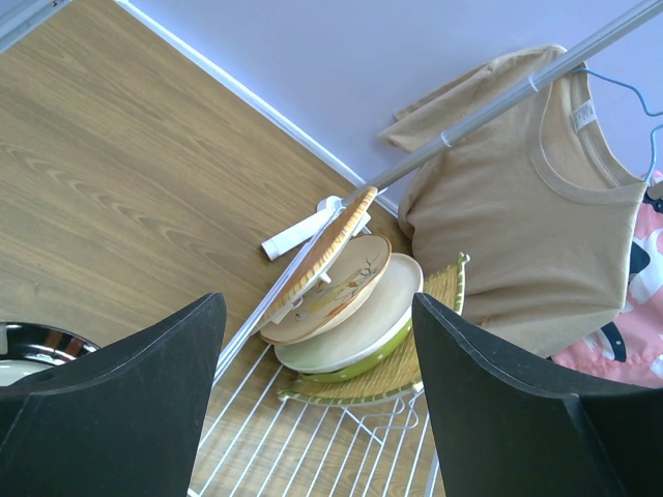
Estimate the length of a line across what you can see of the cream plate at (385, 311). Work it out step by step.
True size ≈ 18.0 cm
Opposite edges: (299, 370), (422, 273)
Apparent size = √((422 − 299)² + (370 − 273)²) = 157 px
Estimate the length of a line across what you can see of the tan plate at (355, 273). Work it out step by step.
True size ≈ 17.0 cm
Opposite edges: (284, 344), (388, 241)
Apparent size = √((388 − 284)² + (344 − 241)²) = 146 px
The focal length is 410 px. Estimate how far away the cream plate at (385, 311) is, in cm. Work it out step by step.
Depth = focal length × true size / apparent size = 410 × 18.0 / 157 = 47.0 cm
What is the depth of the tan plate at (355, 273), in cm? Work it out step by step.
Depth = focal length × true size / apparent size = 410 × 17.0 / 146 = 47.7 cm
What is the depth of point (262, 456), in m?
0.47
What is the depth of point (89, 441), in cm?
6.9
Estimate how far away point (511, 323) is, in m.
0.52
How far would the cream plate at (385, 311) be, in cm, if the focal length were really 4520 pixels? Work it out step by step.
Depth = focal length × true size / apparent size = 4520 × 18.0 / 157 = 518.2 cm
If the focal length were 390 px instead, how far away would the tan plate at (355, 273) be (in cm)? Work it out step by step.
Depth = focal length × true size / apparent size = 390 × 17.0 / 146 = 45.4 cm
